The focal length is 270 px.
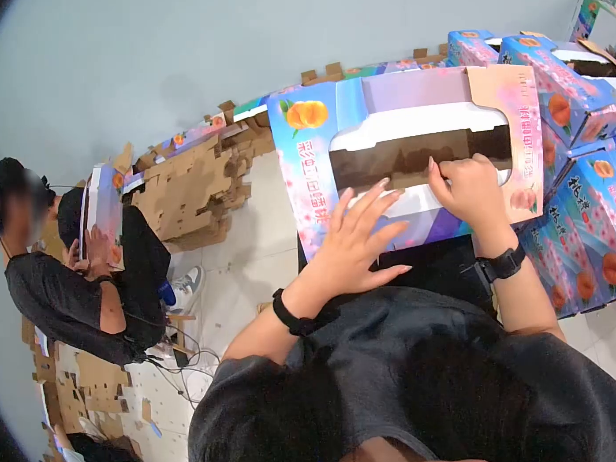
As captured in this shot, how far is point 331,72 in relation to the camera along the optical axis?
4.053ft

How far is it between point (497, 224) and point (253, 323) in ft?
1.214

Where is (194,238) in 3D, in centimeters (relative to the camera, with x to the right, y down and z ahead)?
(-58.2, 4.4, 129.7)

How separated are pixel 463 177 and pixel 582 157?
0.838 feet

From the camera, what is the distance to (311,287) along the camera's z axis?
0.339 meters

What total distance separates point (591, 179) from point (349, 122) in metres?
0.403

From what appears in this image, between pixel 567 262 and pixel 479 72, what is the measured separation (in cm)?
41.7

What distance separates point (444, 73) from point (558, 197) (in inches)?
13.42

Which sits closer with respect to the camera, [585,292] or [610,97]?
[610,97]

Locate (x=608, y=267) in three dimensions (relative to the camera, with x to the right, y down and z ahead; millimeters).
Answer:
(471, 71, 224)

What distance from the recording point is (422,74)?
0.925 feet

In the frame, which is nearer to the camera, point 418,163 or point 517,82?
point 517,82

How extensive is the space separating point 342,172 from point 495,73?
288mm

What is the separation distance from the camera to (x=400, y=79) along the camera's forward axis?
291 mm

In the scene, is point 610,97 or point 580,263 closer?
point 610,97

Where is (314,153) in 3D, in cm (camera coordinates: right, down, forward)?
(0.6, -9.9, 33.9)

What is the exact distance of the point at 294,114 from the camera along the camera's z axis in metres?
0.323

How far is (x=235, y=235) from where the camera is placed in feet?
4.204

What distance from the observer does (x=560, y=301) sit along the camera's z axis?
373 mm

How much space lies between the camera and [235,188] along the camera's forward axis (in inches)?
53.80

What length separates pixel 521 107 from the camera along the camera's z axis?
264 millimetres
